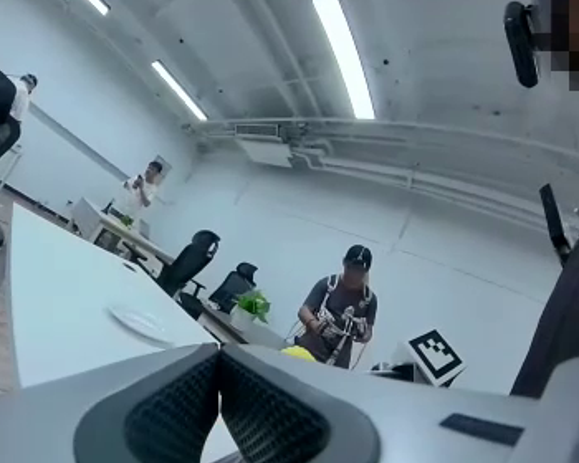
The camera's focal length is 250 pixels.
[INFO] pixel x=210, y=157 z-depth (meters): 4.99
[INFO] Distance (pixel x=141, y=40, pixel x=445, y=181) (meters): 4.57
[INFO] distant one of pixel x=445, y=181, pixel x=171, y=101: pixel x=171, y=101
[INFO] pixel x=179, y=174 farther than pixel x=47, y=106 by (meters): 2.44
